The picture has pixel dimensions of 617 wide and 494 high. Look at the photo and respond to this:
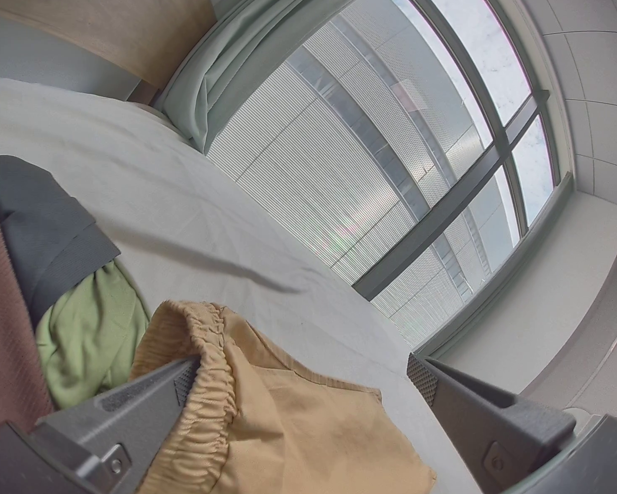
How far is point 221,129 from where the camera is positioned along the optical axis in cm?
82.6

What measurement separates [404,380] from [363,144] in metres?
1.10

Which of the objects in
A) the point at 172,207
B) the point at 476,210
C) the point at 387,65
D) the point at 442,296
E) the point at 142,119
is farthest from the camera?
the point at 442,296

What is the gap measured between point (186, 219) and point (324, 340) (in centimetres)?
35.5

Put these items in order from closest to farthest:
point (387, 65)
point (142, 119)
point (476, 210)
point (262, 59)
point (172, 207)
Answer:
point (172, 207), point (142, 119), point (262, 59), point (387, 65), point (476, 210)

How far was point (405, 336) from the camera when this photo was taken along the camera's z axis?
165.2cm

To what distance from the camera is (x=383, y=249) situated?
1.41 meters

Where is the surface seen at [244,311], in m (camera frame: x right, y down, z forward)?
(-0.091, 0.092, 0.295)

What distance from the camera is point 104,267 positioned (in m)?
0.13

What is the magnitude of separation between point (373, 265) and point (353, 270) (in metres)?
0.15

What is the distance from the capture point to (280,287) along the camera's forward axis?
45.8cm

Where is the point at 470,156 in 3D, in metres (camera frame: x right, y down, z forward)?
(1.183, -0.659, 1.293)

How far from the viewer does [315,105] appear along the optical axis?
3.108 ft

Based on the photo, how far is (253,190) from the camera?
1035 millimetres

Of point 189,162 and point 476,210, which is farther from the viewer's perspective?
point 476,210

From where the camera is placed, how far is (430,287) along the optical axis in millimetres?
1507

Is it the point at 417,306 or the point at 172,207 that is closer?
the point at 172,207

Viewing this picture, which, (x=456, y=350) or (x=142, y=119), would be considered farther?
(x=456, y=350)

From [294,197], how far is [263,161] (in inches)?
9.38

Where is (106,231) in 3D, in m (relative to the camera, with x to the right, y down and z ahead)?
(-0.216, -0.018, 0.177)

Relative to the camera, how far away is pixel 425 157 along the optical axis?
1.22m

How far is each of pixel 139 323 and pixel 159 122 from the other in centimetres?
80.3

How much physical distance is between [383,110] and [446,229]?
0.85 metres
